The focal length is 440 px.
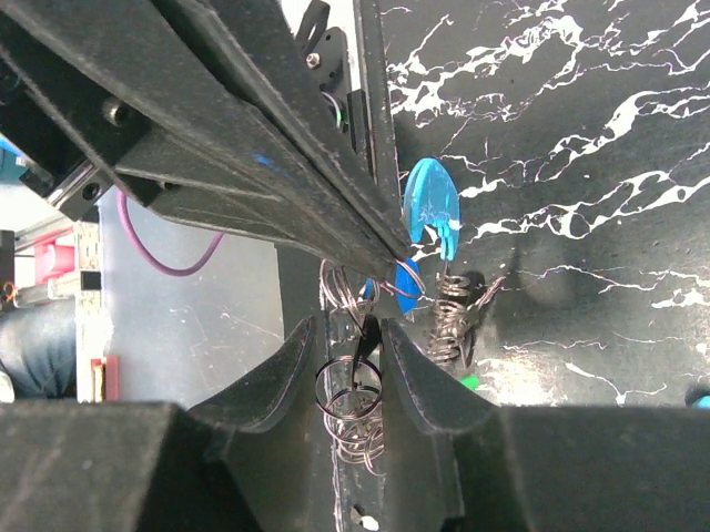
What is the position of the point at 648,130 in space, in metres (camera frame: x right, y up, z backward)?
(0.196, 0.094, -0.287)

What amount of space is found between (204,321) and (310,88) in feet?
1.57

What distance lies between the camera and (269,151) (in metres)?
0.10

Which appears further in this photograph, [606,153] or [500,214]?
[500,214]

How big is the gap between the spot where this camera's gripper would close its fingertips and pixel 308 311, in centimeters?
29.7

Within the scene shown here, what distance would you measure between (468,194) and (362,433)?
25.4 centimetres

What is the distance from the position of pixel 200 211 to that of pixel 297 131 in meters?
0.05

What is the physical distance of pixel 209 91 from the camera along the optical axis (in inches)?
3.49

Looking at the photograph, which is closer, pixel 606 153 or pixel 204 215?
pixel 204 215

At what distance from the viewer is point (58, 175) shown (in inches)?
4.87

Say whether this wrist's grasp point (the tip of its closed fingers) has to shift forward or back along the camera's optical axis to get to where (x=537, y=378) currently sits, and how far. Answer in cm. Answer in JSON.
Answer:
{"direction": "forward", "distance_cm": 17.0}

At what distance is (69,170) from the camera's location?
12.5cm

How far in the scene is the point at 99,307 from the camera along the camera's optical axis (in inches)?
26.90

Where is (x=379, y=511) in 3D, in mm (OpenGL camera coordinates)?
(22, -219, -392)

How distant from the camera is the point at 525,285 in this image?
0.33 metres

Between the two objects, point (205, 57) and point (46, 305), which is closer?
point (205, 57)

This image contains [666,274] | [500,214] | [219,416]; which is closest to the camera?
[219,416]

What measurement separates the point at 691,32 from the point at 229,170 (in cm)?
32.3

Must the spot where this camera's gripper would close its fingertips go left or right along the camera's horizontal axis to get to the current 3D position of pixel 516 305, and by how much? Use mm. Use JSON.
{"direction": "right", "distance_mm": 124}

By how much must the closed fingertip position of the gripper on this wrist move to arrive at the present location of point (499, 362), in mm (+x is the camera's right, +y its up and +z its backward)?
(113, -52, -186)

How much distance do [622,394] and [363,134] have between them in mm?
297

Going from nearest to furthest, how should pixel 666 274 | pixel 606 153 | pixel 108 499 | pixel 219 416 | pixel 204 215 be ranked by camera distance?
pixel 108 499
pixel 219 416
pixel 204 215
pixel 666 274
pixel 606 153

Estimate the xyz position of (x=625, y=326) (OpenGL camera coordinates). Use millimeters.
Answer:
(182, -38, -290)

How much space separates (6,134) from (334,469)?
1.272 ft

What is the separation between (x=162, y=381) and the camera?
57.9 cm

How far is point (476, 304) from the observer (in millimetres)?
347

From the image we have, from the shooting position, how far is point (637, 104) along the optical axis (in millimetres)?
291
